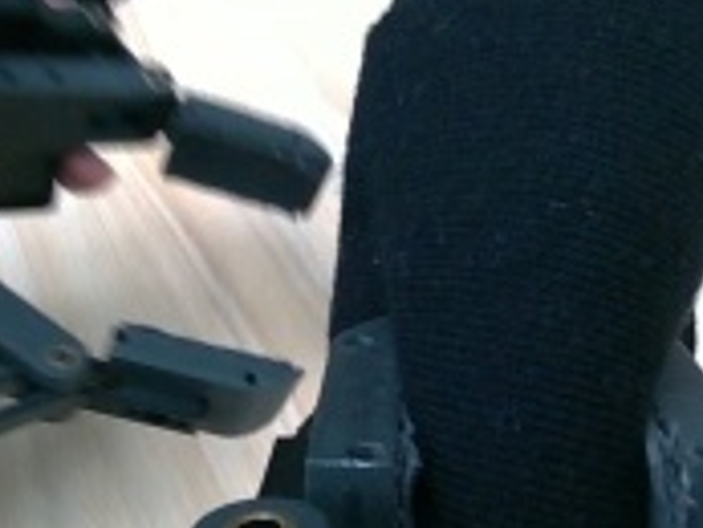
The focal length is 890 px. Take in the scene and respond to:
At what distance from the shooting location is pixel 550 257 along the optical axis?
2.96 inches

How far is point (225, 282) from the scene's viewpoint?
285mm

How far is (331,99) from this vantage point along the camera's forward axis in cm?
31.8

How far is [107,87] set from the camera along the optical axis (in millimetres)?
216

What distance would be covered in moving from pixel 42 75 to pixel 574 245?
0.558 feet

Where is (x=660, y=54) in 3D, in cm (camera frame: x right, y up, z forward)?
(2.6, 1.8, 7.4)

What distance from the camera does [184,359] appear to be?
0.178 m

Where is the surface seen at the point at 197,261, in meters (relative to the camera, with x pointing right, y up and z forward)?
(-0.050, 0.000, 0.295)

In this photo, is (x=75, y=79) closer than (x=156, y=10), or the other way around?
(x=75, y=79)

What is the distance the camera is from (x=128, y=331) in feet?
0.585

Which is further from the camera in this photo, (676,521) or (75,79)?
(75,79)

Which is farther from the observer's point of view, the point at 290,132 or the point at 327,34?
the point at 327,34

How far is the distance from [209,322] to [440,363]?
0.665 feet

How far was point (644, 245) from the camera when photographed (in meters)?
0.076

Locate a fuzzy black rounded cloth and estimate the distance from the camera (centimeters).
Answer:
(554, 253), 7.5 centimeters

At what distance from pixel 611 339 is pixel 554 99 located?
2.1 centimetres

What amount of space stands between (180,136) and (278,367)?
70mm

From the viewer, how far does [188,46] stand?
37.9cm
